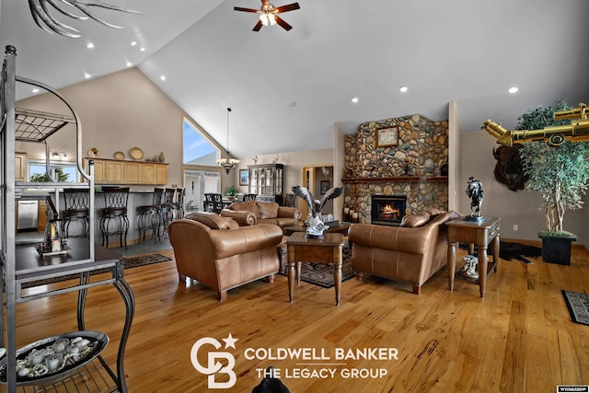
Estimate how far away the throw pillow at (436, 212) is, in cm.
353.1
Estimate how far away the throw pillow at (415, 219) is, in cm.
314.3
